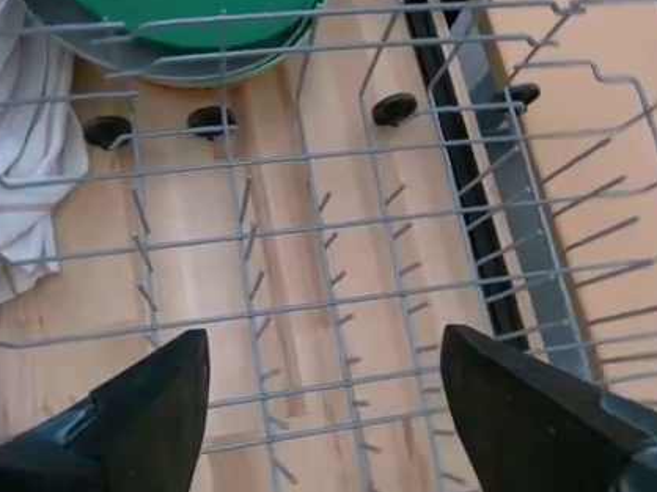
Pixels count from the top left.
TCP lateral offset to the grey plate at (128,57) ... 0.137 metres left
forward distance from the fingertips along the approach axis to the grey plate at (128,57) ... 0.371 metres
